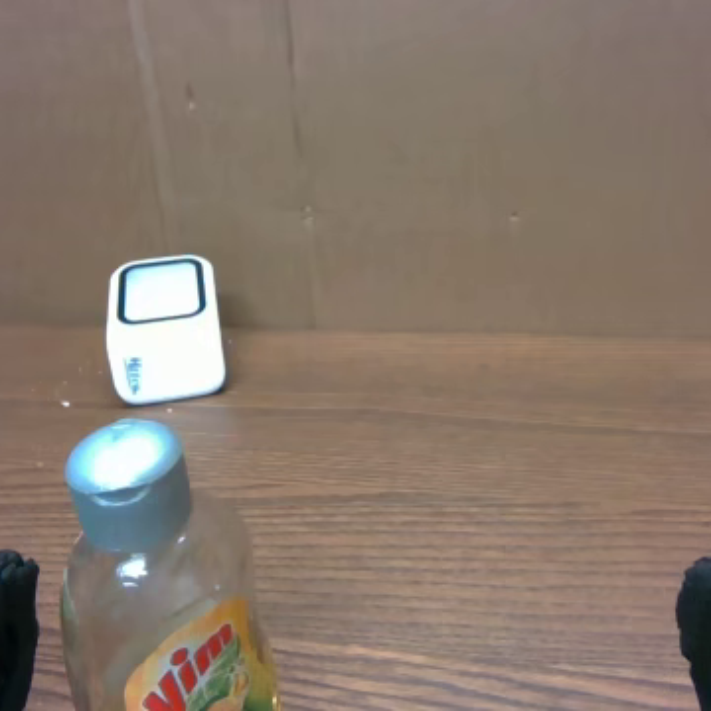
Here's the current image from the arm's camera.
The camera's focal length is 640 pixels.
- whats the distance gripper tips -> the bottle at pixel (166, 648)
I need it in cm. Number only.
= 11.6
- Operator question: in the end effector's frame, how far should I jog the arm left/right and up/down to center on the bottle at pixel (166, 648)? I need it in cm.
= left by 5.9, then down by 8.2
